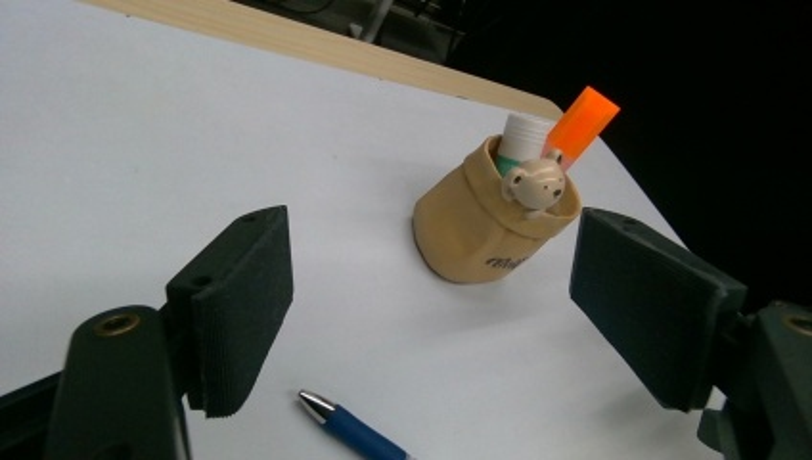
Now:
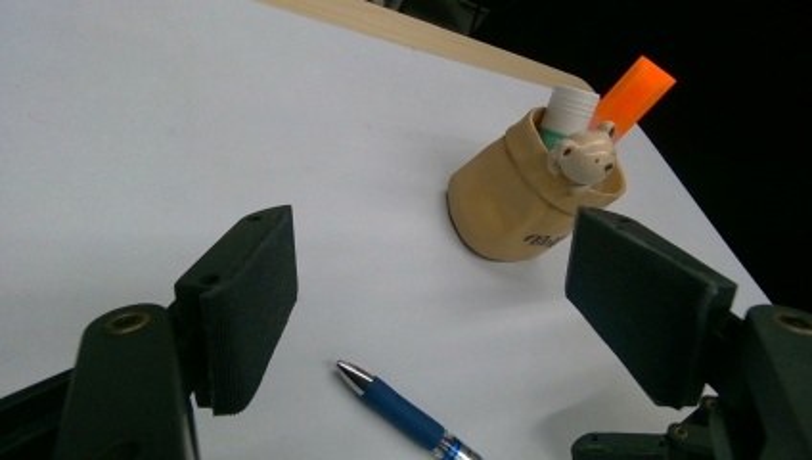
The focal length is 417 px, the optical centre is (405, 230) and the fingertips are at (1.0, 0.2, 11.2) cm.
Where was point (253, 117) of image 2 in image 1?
[218, 152]
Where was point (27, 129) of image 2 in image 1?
out of view
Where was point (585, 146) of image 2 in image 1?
[534, 174]
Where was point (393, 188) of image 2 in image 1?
[358, 217]
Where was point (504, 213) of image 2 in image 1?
[465, 238]
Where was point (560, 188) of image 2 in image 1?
[514, 213]
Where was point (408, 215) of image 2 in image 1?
[373, 242]
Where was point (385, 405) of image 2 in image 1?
[348, 433]
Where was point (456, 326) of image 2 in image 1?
[421, 350]
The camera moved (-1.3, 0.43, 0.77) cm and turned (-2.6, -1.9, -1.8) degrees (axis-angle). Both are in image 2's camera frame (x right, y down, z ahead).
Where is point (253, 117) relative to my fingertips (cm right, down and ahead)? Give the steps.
Same point in image 1: (218, 152)
Lens distortion: small
Without the rotation = (218, 152) rotated by (2.6, 1.9, 1.8) degrees = (235, 128)
Parallax in x = 235 - 253 = -18 px
Pixels from centre = 235 - 405 = -170 px
Depth = (focal length · move right - pixels from centre · move ahead) / parallax = (417 · (-1.3) - (-170) · 0.77) / (-18) = (-542.1 - (-130.9)) / (-18) = -411.2 / (-18) = 22.8 cm
Right of the camera = (x - centre x) · depth / focal length = (253 - 405) · 22.8 / 417 = -8.3 cm
Down from the camera = (y - centre y) · depth / focal length = (117 - 230) · 22.8 / 417 = -6.2 cm
From the fingertips = (right, down, depth) - fingertips = (-8.3, -6.2, 22.8) - (1.0, 0.2, 11.2) = (-9.3, -6.4, 11.6) cm
Between the fingers? no
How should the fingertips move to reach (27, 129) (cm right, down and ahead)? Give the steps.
Same point in image 1: out of view, so can't triangulate
Depth ≈ 16.8 cm
Right of the camera ≈ -15.4 cm
Down from the camera ≈ -4.1 cm
From the fingertips = (right, down, depth) - fingertips = (-15.4, -4.1, 16.8) - (1.0, 0.2, 11.2) = (-16.4, -4.3, 5.6) cm
Between the fingers? no
